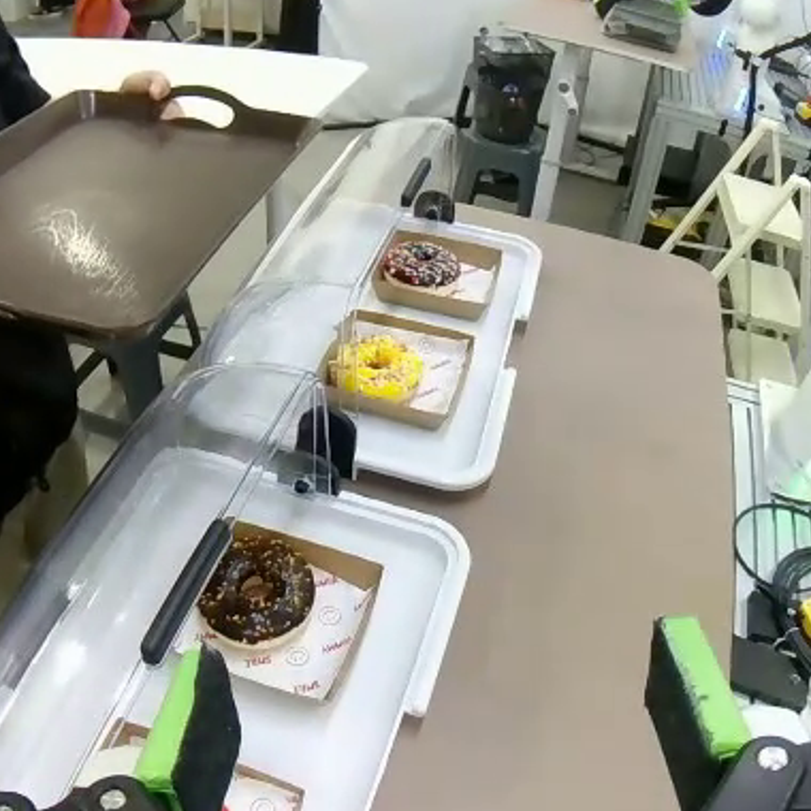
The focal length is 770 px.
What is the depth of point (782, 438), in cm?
97.0
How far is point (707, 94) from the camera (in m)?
2.095
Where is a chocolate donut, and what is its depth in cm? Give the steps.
Location: (255, 605)
Endpoints: (232, 642), (289, 547)
Size in pixels = sqrt((289 - 232)**2 + (642 - 547)**2) = 111 px
Physical size ~ 8.8 cm
Depth = focal length * physical size / size in pixels = 770 * 8.8 / 111 = 61.0 cm
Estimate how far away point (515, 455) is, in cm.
75.4
